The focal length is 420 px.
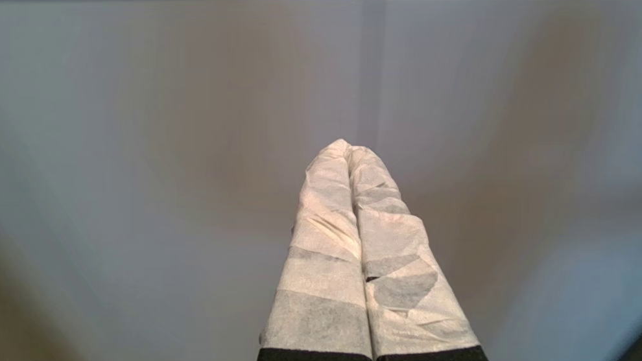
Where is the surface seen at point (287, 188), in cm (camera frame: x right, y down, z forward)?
(-4.6, 1.1, 57.1)

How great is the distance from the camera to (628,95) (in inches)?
18.51

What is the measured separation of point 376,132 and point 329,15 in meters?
0.152

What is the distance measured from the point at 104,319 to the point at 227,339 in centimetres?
23.0

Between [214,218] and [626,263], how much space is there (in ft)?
1.882

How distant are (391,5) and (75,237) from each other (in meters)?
0.555

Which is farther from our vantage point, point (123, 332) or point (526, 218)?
point (123, 332)

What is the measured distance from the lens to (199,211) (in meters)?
0.605

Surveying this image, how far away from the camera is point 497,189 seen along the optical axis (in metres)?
0.529

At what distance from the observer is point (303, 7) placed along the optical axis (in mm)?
409

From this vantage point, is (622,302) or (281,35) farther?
(622,302)

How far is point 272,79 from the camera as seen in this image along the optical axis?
1.519 feet

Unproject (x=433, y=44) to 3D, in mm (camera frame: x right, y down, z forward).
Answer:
(116, -141, 436)

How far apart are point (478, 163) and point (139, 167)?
43.5 cm

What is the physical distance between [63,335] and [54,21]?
1.603 feet

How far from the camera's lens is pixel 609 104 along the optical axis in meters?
0.476

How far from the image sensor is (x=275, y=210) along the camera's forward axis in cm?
59.9

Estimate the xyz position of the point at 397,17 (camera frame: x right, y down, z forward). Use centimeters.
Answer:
(7.6, -16.1, 41.7)

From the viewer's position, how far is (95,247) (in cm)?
64.0

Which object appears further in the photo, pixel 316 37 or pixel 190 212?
pixel 190 212

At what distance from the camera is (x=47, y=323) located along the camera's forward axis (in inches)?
24.15
